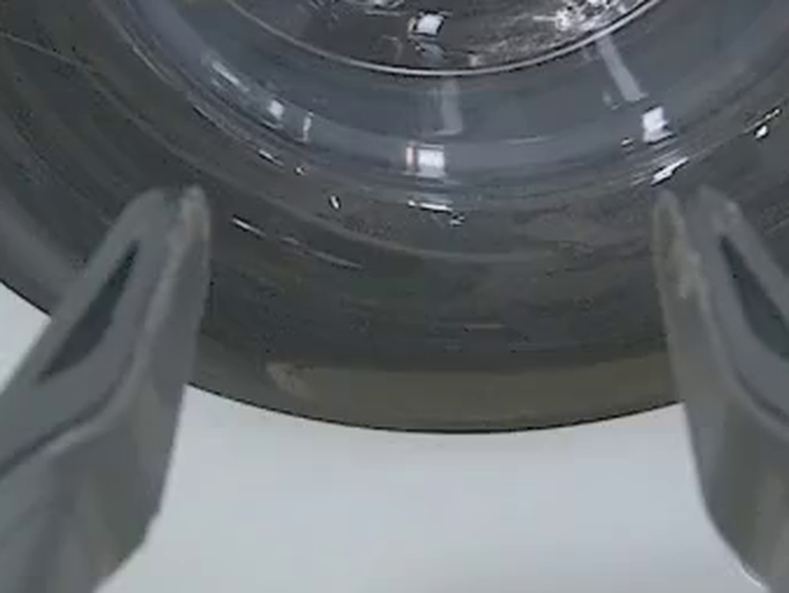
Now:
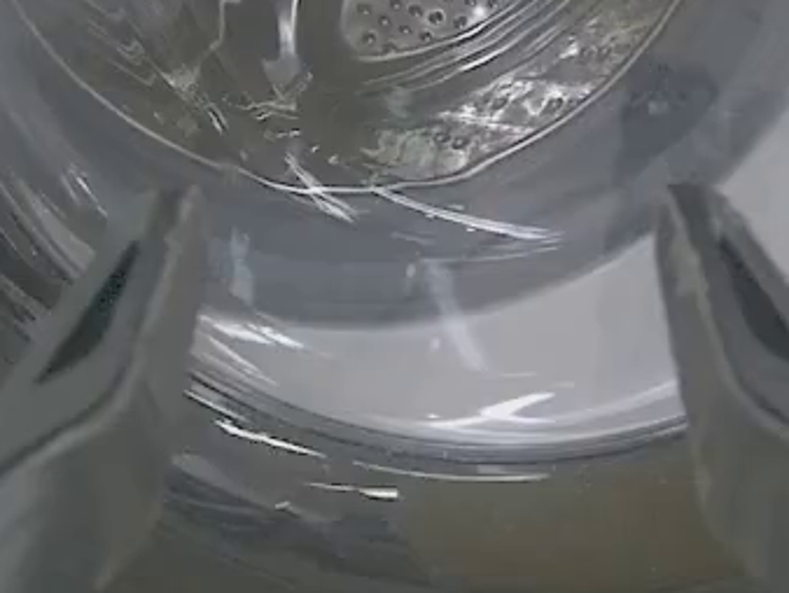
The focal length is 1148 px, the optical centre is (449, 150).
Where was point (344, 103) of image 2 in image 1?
out of view
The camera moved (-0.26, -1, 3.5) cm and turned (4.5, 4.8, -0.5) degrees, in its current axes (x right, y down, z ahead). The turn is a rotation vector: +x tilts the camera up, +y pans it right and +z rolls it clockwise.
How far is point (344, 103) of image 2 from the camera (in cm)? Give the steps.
Same point in image 1: out of view, so can't triangulate
Estimated depth ≈ 42.6 cm
